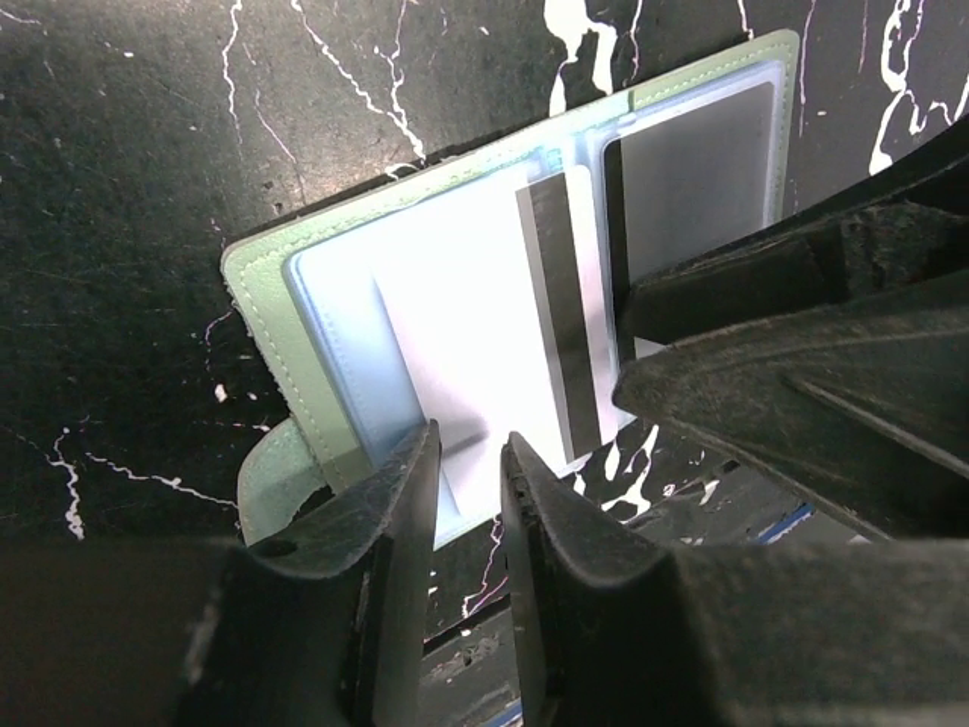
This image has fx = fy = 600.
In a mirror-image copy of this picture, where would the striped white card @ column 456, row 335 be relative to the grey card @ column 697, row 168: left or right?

right

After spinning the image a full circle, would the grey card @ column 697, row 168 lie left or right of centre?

right

